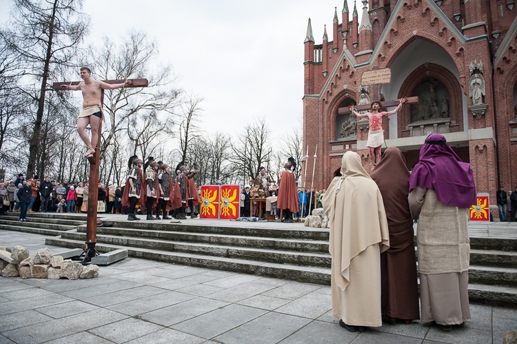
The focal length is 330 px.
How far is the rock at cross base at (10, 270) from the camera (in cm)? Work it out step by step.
Edges: (1, 273), (19, 273)
Real size ≈ 31.9 cm
Size in pixels = 19 - 1 = 18 px
Distance from the camera = focal length * real size / size in pixels = 330 * 31.9 / 18 = 584.8 cm
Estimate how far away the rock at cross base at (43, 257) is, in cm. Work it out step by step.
Edges: (34, 256), (52, 256)
Real size ≈ 31.8 cm
Size in pixels = 52 - 34 = 18 px
Distance from the camera = focal length * real size / size in pixels = 330 * 31.8 / 18 = 583.0 cm
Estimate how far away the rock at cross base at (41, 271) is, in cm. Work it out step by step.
Edges: (32, 266), (50, 266)
Real size ≈ 31.3 cm
Size in pixels = 50 - 32 = 18 px
Distance from the camera = focal length * real size / size in pixels = 330 * 31.3 / 18 = 573.8 cm
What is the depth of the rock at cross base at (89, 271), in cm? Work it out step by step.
Edges: (80, 274), (98, 274)
Real size ≈ 33.0 cm
Size in pixels = 98 - 80 = 18 px
Distance from the camera = focal length * real size / size in pixels = 330 * 33.0 / 18 = 605.0 cm
